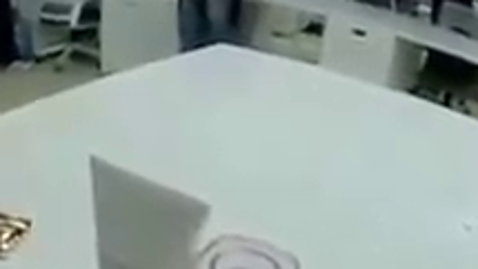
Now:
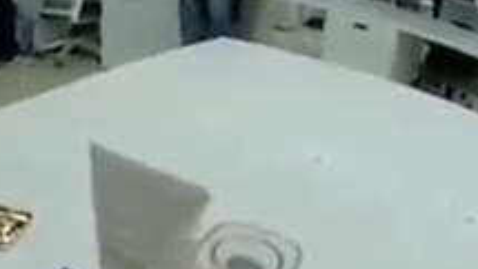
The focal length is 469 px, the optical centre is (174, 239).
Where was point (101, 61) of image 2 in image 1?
[100, 66]
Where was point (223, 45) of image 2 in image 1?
[221, 52]
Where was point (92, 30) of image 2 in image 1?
[91, 35]
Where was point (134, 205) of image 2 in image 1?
[134, 219]
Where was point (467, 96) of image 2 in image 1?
[466, 102]
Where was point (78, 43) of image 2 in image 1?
[78, 48]
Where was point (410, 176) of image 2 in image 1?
[407, 185]
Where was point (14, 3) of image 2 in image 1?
[13, 8]
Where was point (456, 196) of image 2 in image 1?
[454, 205]
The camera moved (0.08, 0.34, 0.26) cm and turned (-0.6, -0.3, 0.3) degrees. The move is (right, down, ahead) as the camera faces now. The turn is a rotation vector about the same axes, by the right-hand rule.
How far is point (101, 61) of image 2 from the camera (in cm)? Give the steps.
Match in image 1: (100, 66)
Lens distortion: too large to triangulate
Estimated depth ≈ 329.0 cm
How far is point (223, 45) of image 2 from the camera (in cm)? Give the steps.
Match in image 1: (221, 52)
Lens distortion: too large to triangulate
Estimated depth ≈ 111.7 cm
